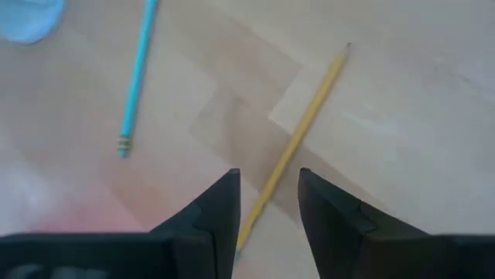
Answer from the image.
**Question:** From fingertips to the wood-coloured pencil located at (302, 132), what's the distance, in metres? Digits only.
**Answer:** 0.080

